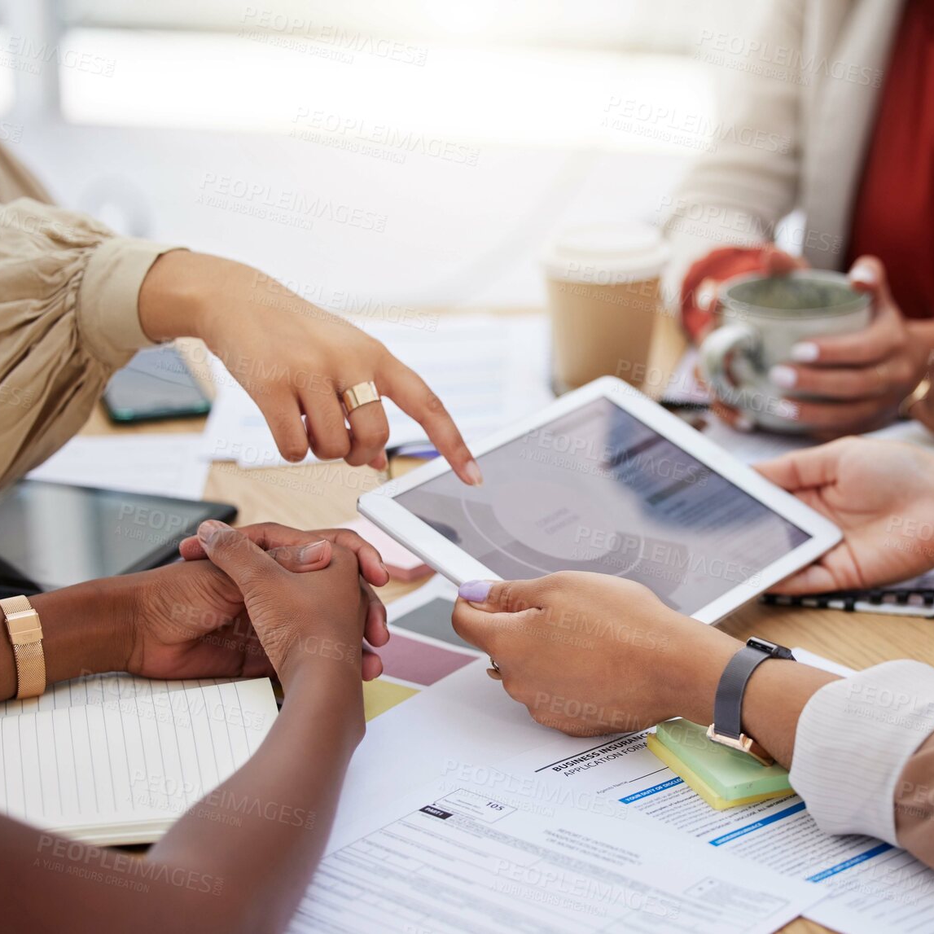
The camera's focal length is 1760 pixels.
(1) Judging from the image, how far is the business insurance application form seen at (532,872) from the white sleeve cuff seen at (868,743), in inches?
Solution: 6.1
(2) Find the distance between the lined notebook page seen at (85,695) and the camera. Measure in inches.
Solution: 32.4
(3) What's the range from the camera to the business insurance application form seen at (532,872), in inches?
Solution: 28.8
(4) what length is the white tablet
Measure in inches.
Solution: 9.9
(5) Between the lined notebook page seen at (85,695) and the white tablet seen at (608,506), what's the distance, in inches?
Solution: 11.0
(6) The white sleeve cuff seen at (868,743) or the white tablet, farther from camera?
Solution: white tablet
